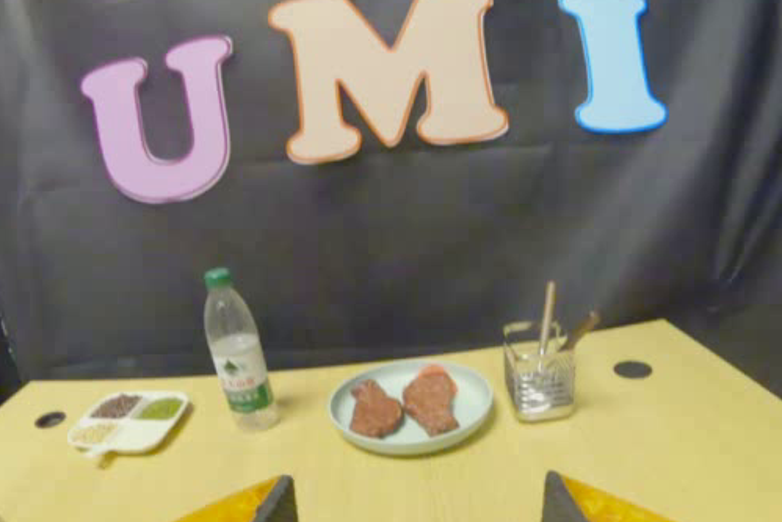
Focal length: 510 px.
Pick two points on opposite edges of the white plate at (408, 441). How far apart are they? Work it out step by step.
True size ≈ 22.0 cm
Edges: (329, 407), (492, 407)
Size in the image = 492 - 329 = 163 px
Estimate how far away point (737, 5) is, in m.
0.759
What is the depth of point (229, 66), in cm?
77.6
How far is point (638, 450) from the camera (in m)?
0.547
